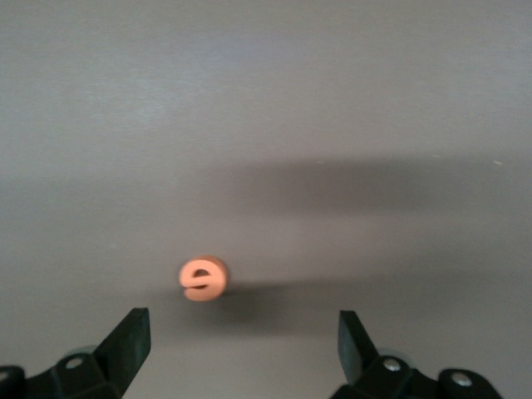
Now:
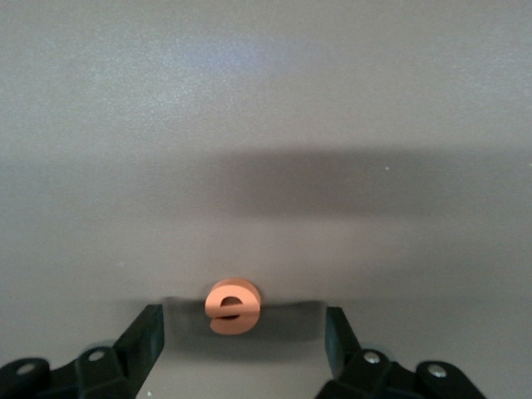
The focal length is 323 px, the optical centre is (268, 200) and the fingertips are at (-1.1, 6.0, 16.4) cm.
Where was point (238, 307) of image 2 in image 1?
[207, 279]
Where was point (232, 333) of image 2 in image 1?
[202, 300]
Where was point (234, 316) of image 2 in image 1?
[204, 286]
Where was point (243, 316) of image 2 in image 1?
[212, 285]
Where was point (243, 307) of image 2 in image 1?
[212, 279]
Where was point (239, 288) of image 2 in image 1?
[208, 263]
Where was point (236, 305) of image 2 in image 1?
[205, 276]
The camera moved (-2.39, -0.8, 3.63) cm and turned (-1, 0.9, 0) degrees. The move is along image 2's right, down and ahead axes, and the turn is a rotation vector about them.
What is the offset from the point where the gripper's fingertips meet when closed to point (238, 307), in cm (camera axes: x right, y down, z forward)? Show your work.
Match in image 1: (207, 279)
Lens distortion: small
Without the rotation = (207, 279) rotated by (1, -0.9, 0) degrees = (202, 273)
Parallax in x = 202 - 238 = -36 px
Pixels from centre = 202 - 268 = -66 px
Depth = (focal length * move right - pixels from centre * move ahead) / parallax = (323 * (-2.39) - (-66) * 3.63) / (-36) = (-771.97 - (-239.58)) / (-36) = -532.39 / (-36) = 14.8 cm
Right of the camera = (x - centre x) * depth / focal length = (238 - 268) * 14.8 / 323 = -1.4 cm
Down from the camera = (y - centre y) * depth / focal length = (307 - 200) * 14.8 / 323 = 4.9 cm
From the fingertips = (right, down, depth) - fingertips = (-1.4, 4.9, 14.8) - (-1.1, 6.0, 16.4) = (-0.3, -1.1, -1.6) cm
Is that point where the fingertips would close? maybe
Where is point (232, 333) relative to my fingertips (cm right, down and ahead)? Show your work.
Match in image 1: (202, 300)
Lens distortion: small
Without the rotation = (202, 300) rotated by (1, -0.9, 0) degrees = (197, 294)
Parallax in y = 294 - 333 = -39 px
Pixels from centre = 294 - 200 = 94 px
Depth = (focal length * move down - pixels from centre * move ahead) / parallax = (323 * (-0.8) - 94 * 3.63) / (-39) = (-258.4 - 341.22) / (-39) = -599.62 / (-39) = 15.4 cm
Right of the camera = (x - centre x) * depth / focal length = (232 - 268) * 15.4 / 323 = -1.7 cm
Down from the camera = (y - centre y) * depth / focal length = (333 - 200) * 15.4 / 323 = 6.3 cm
From the fingertips = (right, down, depth) - fingertips = (-1.7, 6.3, 15.4) - (-1.1, 6.0, 16.4) = (-0.6, 0.3, -1.0) cm
Is that point where the fingertips would close? yes
